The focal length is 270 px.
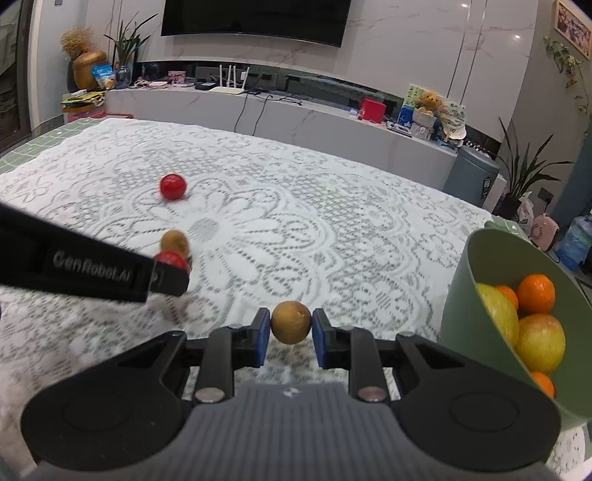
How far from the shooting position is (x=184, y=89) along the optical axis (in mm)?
1457

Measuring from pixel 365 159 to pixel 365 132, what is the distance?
16.1 centimetres

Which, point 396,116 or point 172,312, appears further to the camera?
point 396,116

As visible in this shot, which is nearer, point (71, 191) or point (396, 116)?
point (71, 191)

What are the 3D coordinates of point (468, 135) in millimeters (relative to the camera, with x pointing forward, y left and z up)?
(1432, -1158, 743)

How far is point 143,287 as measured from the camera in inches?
3.78

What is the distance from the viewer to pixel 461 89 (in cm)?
127.0

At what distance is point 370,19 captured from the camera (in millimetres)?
1158

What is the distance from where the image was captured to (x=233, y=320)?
7.55 inches

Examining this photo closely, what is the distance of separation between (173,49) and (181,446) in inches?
87.98

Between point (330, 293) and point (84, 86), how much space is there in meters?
2.50

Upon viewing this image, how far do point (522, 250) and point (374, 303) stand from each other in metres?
0.17

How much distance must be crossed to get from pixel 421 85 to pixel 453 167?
56.7cm

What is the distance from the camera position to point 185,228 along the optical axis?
0.846 ft

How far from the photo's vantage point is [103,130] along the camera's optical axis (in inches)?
18.30

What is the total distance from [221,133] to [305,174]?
219mm

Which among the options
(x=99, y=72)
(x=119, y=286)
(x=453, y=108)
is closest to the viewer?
(x=119, y=286)

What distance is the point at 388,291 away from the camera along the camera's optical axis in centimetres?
24.1

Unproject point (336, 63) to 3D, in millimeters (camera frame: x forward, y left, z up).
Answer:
(1393, -272, 1122)

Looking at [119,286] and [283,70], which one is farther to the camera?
[283,70]

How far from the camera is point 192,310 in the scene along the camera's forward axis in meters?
0.19

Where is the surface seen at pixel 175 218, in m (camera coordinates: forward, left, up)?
(0.267, 0.119, 0.031)

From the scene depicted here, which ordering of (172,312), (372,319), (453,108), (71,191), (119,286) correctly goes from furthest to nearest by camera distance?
(453,108)
(71,191)
(372,319)
(172,312)
(119,286)
